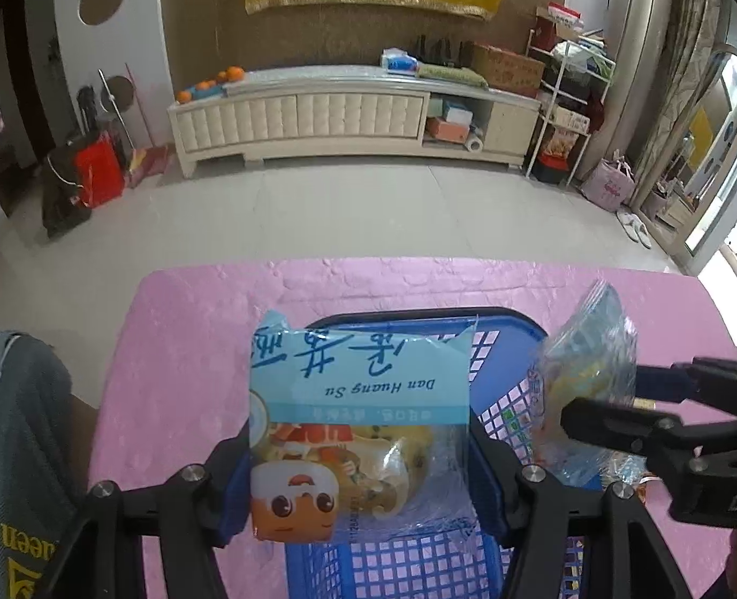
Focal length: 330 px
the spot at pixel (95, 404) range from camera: 65.1 centimetres
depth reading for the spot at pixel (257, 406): 8.3 centimetres
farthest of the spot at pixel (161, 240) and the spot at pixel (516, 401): the spot at pixel (161, 240)
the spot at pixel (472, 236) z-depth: 114.5 centimetres
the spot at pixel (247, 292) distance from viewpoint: 36.8 centimetres
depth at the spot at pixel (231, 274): 38.2 centimetres
